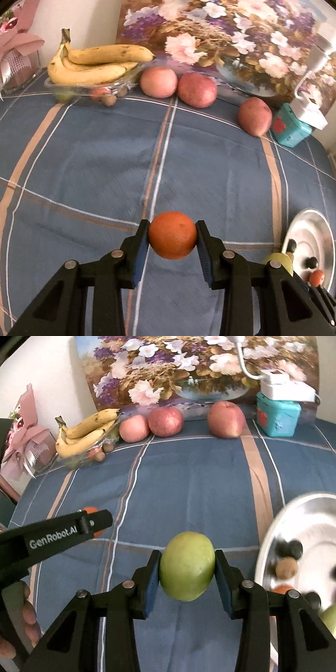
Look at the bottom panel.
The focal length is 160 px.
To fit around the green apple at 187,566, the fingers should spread 3.8 cm.
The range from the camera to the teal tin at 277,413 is 22.2 cm.
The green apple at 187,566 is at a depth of 9.5 cm.
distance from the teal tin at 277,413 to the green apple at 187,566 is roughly 30.9 cm
